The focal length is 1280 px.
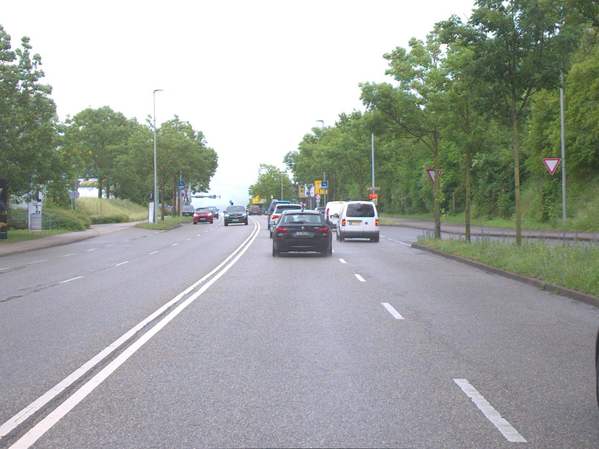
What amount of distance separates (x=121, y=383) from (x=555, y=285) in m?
14.6

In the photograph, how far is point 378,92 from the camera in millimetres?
47755

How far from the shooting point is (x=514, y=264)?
97.5 ft

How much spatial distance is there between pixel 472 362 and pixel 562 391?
192 cm

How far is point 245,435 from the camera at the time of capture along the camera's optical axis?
857 centimetres

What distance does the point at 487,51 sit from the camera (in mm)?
32368

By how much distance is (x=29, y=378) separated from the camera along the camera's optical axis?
1142 centimetres

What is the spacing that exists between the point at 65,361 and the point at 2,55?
1894 inches

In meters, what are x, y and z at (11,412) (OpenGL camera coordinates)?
(-2.15, -1.39, -9.58)

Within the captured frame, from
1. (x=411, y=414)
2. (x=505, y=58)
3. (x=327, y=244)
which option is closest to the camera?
(x=411, y=414)

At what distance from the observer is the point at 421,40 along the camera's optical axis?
49.6 m

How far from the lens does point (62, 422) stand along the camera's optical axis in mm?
8942

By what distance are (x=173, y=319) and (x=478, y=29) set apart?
17.2m

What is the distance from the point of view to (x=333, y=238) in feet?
126

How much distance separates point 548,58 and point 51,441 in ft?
80.5

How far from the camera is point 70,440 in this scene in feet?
27.3

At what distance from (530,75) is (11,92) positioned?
32.1m

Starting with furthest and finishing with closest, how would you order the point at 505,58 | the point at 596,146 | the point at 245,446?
the point at 596,146, the point at 505,58, the point at 245,446

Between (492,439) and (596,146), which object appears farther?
(596,146)

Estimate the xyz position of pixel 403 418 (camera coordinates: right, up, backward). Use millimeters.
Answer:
(743, -1387, -9200)

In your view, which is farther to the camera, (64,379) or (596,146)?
(596,146)

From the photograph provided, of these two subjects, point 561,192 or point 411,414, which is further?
point 561,192

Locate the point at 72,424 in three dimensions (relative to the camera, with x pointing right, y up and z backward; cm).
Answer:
(-158, -138, -890)
